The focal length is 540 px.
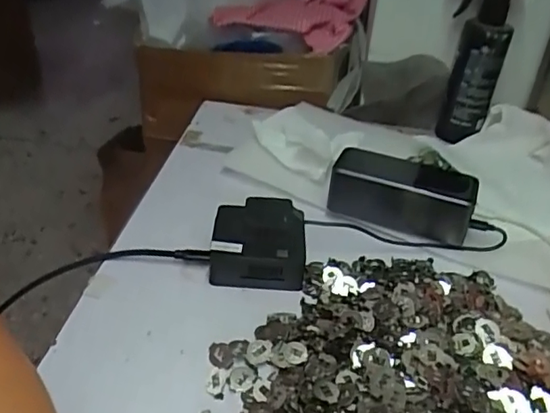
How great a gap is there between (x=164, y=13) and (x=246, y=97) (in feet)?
0.511

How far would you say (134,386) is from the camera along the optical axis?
0.359m

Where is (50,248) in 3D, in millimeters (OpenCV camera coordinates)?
(-704, 130, 1693)

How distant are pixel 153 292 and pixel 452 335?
0.231 meters

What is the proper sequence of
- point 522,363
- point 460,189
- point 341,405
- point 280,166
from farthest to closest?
point 280,166 > point 460,189 > point 522,363 > point 341,405

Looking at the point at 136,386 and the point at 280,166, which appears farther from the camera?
the point at 280,166

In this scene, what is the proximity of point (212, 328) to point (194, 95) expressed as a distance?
45.5 centimetres

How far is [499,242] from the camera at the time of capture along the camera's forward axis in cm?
49.3

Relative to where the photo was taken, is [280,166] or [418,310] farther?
[280,166]

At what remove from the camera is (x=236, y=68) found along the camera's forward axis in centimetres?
72.4

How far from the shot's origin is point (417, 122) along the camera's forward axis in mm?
740

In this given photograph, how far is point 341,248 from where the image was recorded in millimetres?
497

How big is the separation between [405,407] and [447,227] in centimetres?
21.3

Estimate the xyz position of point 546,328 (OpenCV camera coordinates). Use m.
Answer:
(0.217, 0.097, 0.432)

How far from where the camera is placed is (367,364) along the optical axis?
0.356 metres

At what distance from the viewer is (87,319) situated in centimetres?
40.3

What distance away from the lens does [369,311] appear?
0.400 m

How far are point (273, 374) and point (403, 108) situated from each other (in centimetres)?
45.7

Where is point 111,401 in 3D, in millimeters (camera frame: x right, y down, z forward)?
(-106, 126, 350)

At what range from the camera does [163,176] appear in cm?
67.8

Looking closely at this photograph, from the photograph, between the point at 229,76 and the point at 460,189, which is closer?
the point at 460,189

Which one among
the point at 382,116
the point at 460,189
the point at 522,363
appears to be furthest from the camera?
the point at 382,116

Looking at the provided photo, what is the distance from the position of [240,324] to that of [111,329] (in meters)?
0.095
